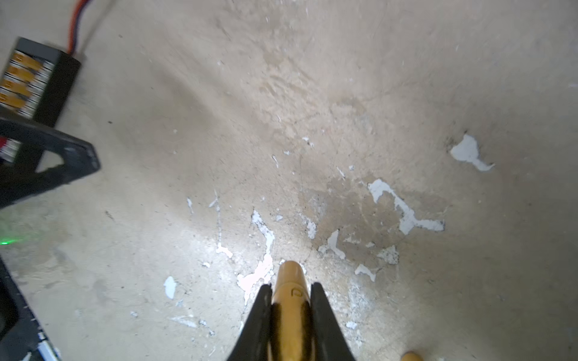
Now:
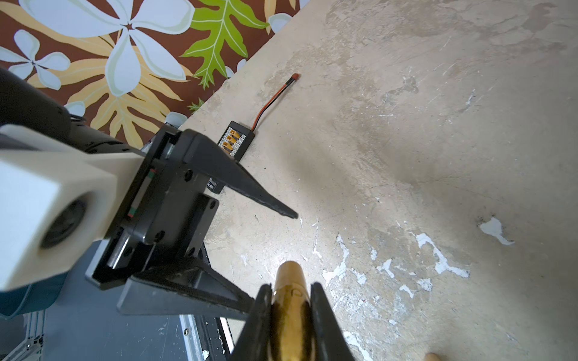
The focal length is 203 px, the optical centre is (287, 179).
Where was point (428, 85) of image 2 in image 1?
out of view
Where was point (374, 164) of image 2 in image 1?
[294, 83]
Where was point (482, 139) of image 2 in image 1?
[440, 20]
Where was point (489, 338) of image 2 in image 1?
[476, 308]
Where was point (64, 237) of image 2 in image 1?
moved
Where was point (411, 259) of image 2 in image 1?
[366, 223]
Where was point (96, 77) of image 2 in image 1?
out of view
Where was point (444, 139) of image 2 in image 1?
[390, 26]
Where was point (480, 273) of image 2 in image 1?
[458, 219]
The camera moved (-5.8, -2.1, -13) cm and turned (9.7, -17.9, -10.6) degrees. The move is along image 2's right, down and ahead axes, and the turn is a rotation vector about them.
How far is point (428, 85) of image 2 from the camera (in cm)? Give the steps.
Same point in image 1: out of view, so can't triangulate
Depth ≈ 32.1 cm
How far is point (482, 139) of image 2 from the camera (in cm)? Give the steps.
Same point in image 1: (440, 20)
Lens distortion: small, but non-square pixels can throw off triangulation
Depth ≈ 27.0 cm
